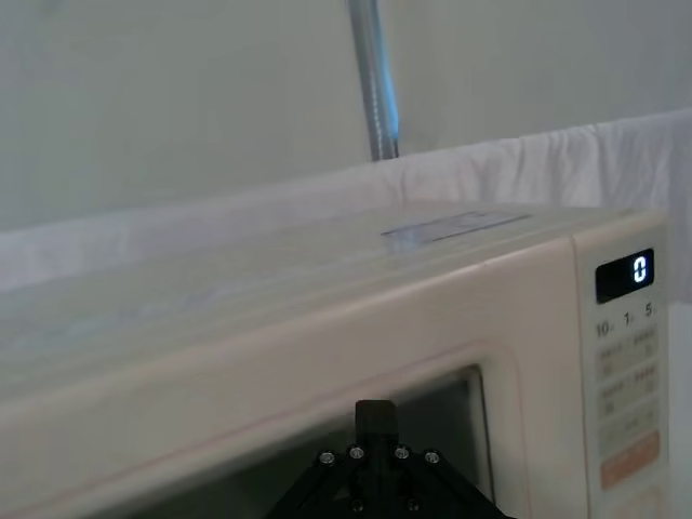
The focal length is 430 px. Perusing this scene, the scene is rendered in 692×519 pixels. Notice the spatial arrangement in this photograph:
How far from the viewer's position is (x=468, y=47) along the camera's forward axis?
837mm

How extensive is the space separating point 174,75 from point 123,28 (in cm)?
9.2

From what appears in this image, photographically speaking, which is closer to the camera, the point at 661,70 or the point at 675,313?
the point at 675,313

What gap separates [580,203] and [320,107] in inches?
18.29

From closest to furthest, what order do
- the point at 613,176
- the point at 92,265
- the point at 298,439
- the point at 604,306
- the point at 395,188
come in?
the point at 298,439, the point at 604,306, the point at 92,265, the point at 395,188, the point at 613,176

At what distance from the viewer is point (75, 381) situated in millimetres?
148

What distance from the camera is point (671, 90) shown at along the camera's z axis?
1041 mm

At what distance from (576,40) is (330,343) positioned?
1.033 meters

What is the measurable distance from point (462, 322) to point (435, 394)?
0.038 metres

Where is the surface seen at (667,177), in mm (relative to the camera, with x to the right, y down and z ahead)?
(557, -145, 742)

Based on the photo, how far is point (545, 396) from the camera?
23.6 cm

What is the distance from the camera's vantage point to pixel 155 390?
0.494 feet

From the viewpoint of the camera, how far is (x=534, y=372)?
229 mm

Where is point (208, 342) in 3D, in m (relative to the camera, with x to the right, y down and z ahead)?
(-0.054, 0.032, 0.165)

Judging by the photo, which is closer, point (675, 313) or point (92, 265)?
point (92, 265)

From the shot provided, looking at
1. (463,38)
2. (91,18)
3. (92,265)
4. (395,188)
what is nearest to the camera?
(92,265)

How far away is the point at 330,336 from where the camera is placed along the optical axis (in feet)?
0.577

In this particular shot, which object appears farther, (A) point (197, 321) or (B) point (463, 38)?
(B) point (463, 38)

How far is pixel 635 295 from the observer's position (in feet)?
0.838

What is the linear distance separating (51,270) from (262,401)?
1.291ft

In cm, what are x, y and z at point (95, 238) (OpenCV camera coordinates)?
(-27.2, -2.4, 45.6)

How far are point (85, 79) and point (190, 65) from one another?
154mm

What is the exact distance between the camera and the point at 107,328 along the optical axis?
0.207m
